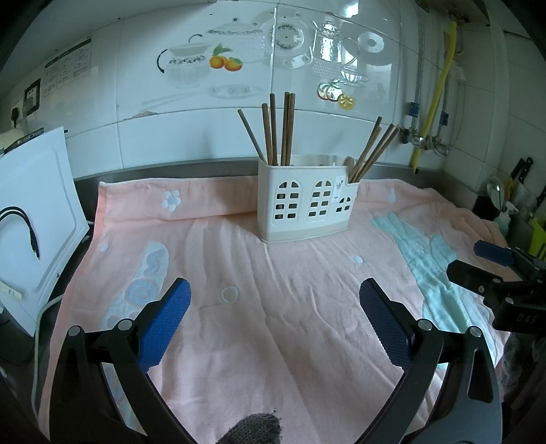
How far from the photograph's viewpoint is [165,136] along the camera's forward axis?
36.5 cm

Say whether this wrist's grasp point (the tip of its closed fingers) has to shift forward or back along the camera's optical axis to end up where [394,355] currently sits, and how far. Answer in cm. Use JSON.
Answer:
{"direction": "back", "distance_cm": 7.3}

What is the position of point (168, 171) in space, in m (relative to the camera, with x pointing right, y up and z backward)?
(-0.219, 0.103, -0.387)

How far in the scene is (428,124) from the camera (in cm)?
44.4

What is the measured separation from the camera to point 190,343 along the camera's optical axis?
7.95 inches

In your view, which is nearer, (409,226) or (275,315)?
(275,315)

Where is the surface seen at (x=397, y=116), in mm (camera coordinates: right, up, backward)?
(331, 281, -447)

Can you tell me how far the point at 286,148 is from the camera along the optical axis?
29.1 cm

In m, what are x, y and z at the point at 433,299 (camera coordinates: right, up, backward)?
(0.268, -0.132, -0.262)

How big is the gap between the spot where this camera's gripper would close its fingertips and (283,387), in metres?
0.145

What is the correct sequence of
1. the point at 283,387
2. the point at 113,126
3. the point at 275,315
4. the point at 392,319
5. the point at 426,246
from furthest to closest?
1. the point at 426,246
2. the point at 113,126
3. the point at 275,315
4. the point at 283,387
5. the point at 392,319

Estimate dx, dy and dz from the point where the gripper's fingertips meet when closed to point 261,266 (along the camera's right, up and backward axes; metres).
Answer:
(-0.021, -0.037, -0.192)

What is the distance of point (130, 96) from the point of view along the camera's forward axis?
0.963ft

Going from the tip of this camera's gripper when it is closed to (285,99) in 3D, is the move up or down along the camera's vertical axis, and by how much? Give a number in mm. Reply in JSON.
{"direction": "up", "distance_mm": 199}

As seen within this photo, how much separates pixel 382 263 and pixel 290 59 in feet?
1.430

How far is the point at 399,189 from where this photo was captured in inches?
20.74

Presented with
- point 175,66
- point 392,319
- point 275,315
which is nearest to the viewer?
point 392,319

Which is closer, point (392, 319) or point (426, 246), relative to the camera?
point (392, 319)

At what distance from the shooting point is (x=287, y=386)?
171 millimetres

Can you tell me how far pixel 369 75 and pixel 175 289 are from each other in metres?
0.546

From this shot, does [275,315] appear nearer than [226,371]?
No

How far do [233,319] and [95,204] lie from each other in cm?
42.6

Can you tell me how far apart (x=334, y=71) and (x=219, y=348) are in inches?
21.03

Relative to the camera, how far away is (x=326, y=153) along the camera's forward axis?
0.468 metres

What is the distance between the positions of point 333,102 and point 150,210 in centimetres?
46.1

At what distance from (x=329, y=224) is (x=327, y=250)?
0.187ft

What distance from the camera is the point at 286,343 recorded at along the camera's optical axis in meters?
0.217
